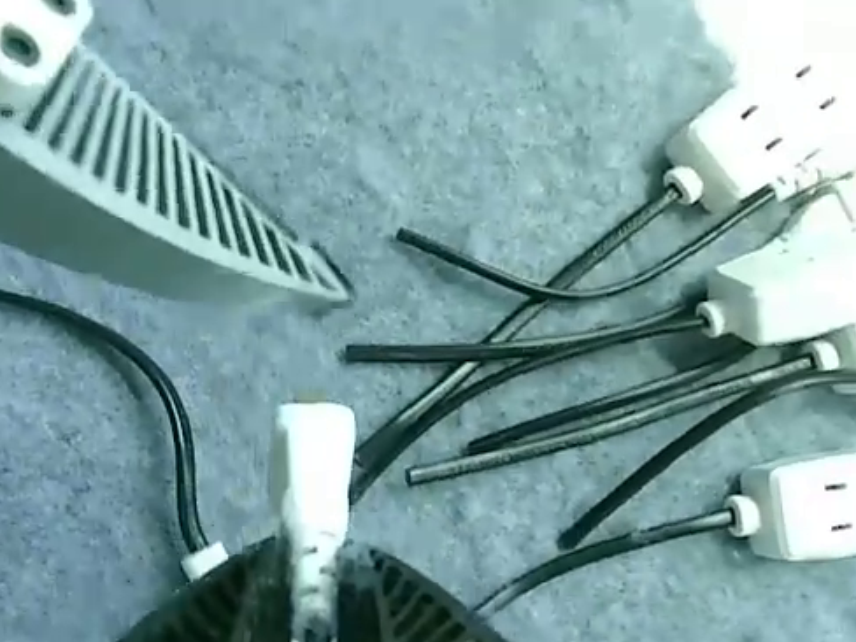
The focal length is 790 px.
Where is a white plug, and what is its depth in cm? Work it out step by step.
Position in the image: (828, 506)
Opposite edges: (819, 456), (832, 558)
Apparent size = sqrt((832 - 819)^2 + (558 - 456)^2) = 103 px
Actual size ≈ 2.9 cm
Depth = focal length * actual size / apparent size = 790 * 2.9 / 103 = 22.2 cm
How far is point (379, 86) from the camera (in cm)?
23.4
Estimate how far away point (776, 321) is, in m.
0.216
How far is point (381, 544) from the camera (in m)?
0.226
